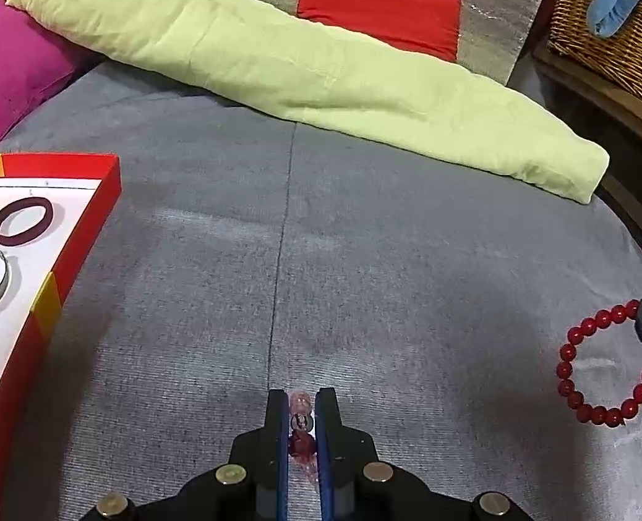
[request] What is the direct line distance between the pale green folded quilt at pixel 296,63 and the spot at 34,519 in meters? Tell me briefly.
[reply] Roughly 0.441m.
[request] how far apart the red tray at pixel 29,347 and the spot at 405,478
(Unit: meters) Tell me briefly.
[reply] Approximately 0.161m.
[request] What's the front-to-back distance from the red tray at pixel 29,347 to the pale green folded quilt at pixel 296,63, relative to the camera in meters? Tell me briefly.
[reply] 0.251m, approximately.
